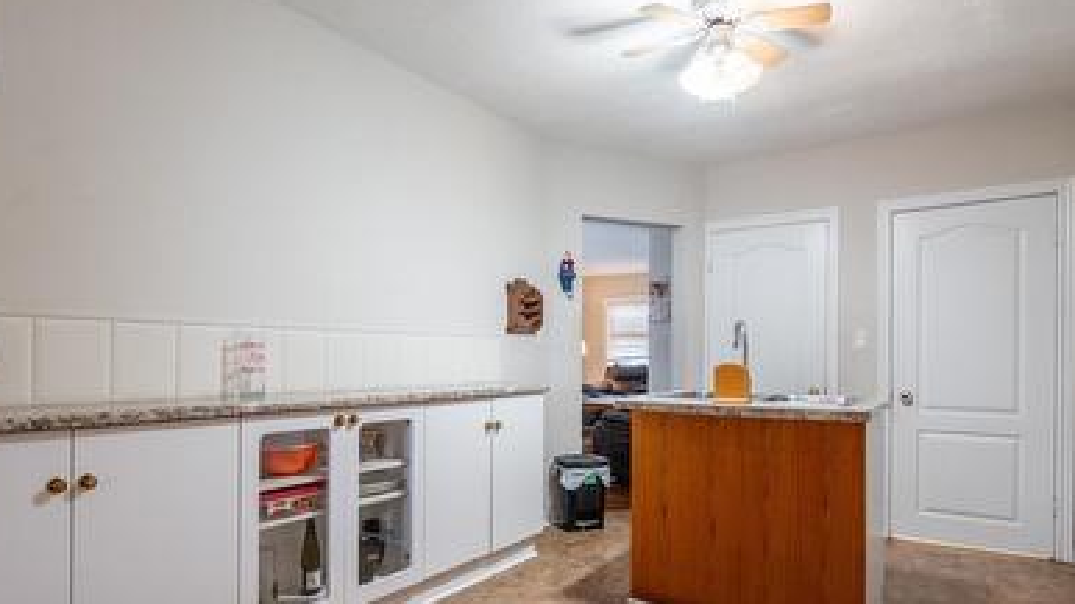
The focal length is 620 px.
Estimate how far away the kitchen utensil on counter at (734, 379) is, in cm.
262.5
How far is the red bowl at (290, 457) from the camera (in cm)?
216.4
